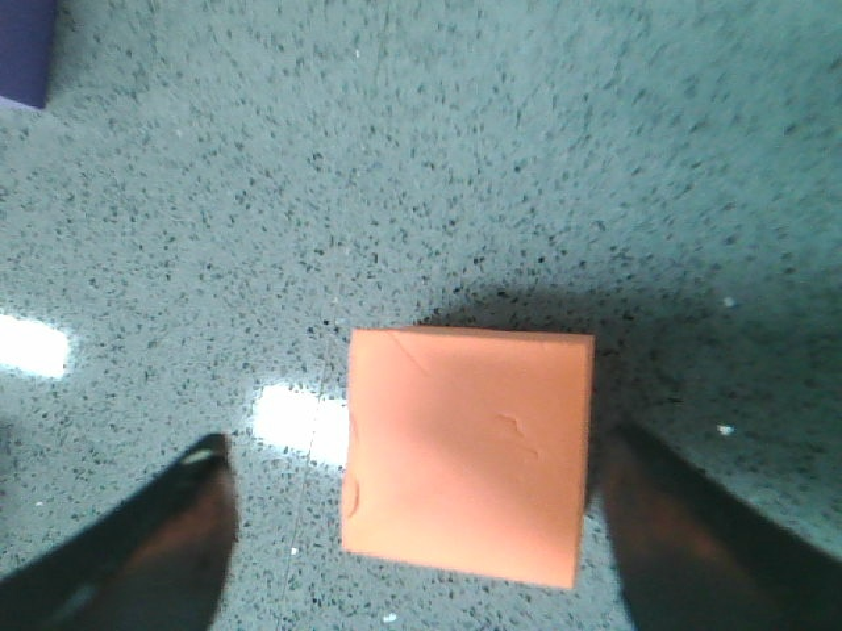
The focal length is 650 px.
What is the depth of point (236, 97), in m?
0.250
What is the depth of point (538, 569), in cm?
15.7
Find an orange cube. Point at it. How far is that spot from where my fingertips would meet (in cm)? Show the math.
Where the fingertips would meet: pixel (433, 477), depth ≈ 11.7 cm
Orange cube: pixel (469, 446), depth ≈ 16.1 cm
Ahead = object depth - fingertip depth = 16.1 - 11.7 = 4.4 cm
Right of the fingertips ≈ 1.0 cm
Down from the fingertips ≈ 0.4 cm
Distance = √(ahead² + right² + down²) = √(4.4² + 1.0² + 0.4²) = 4.5 cm
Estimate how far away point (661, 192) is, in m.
0.206
